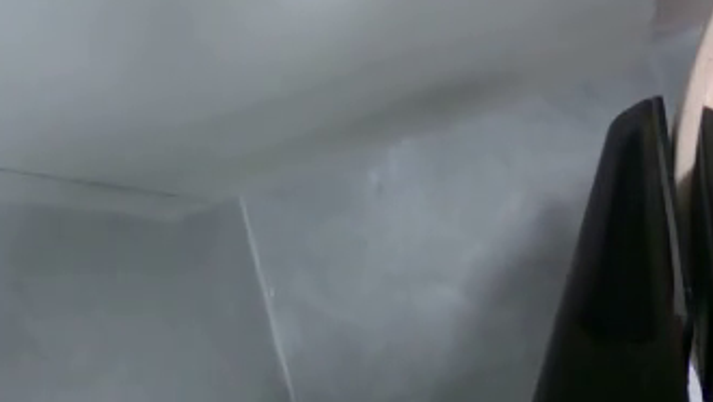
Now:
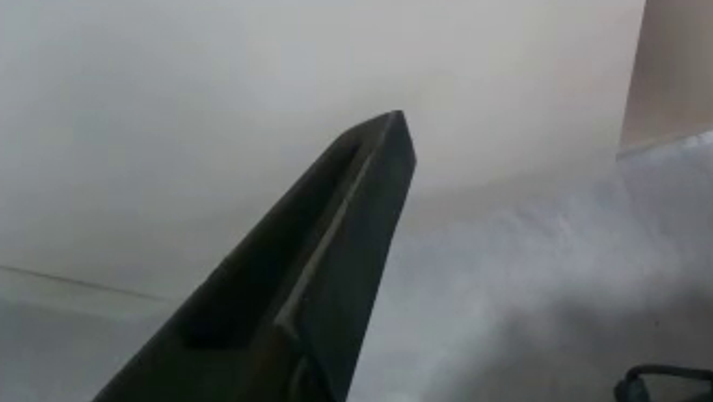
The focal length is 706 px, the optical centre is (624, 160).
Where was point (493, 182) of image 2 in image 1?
[516, 68]
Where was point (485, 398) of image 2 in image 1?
[525, 288]
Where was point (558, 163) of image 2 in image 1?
[584, 44]
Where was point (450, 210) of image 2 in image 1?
[475, 99]
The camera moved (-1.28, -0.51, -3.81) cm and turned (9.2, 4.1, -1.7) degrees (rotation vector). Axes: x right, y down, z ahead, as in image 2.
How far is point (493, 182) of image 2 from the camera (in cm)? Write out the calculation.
Match in image 1: (516, 68)
Lens distortion: small
With the camera's turn undone = (516, 68) rotated by (-9.2, -4.1, 1.7) degrees = (466, 178)
Disparity in x = 466 − 493 = -27 px
Pixels from centre = 466 − 624 = -158 px
Depth = (focal length × move right − pixels from centre × move ahead) / disparity = (706 × (-1.28) − (-158) × (-3.81)) / (-27) = (-903.68 − 601.98) / (-27) = -1505.66 / (-27) = 55.8 cm
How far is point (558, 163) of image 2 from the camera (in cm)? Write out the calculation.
Match in image 1: (584, 44)
Lens distortion: small
With the camera's turn undone = (584, 44) rotated by (-9.2, -4.1, 1.7) degrees = (536, 156)
Disparity in x = 536 − 558 = -22 px
Pixels from centre = 536 − 624 = -88 px
Depth = (focal length × move right − pixels from centre × move ahead) / disparity = (706 × (-1.28) − (-88) × (-3.81)) / (-22) = (-903.68 − 335.28) / (-22) = -1238.96 / (-22) = 56.3 cm
